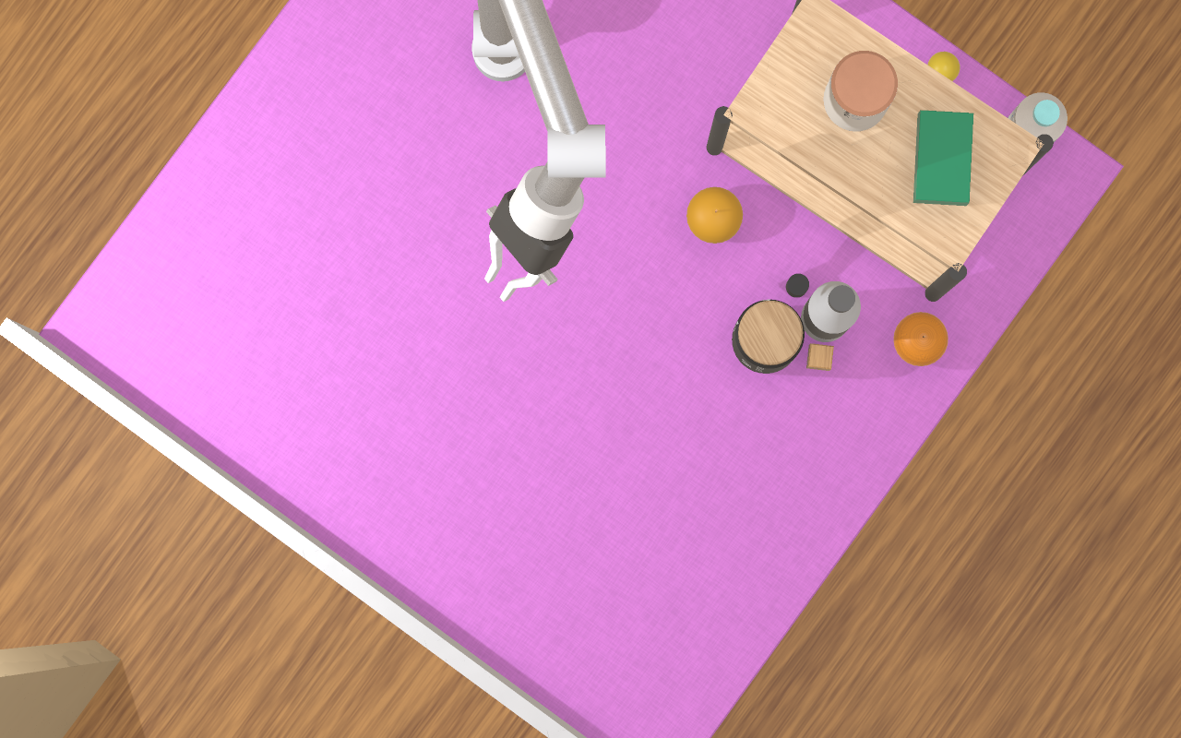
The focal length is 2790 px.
Operator: Can you tell how far the can @ column 860, row 90 is from the camera in metres?
Robot: 3.08 m.
Operator: What's the range from the camera to the bottle @ column 830, row 311 in metres?
Robot: 3.21 m.
Operator: Is the jar @ column 768, row 336 or the spot at column 38, row 567 the nearer one?
Robot: The jar @ column 768, row 336.
Operator: how far between the box @ column 943, row 158 and the jar @ column 768, row 336
I need it in metres.
Robot: 0.31 m.
Operator: Distance from the bottle @ column 830, row 311 to the spot at column 38, row 567 in metres?
Robot: 1.37 m.
Operator: The spot at column 832, row 22 vs the spot at column 1058, row 582: is the first one nearer the camera? (yes/no)
Robot: Yes.
Operator: In this photo, does the box @ column 943, row 158 lie less than 7 m from the point the shot was taken from? (yes/no)
Robot: Yes.
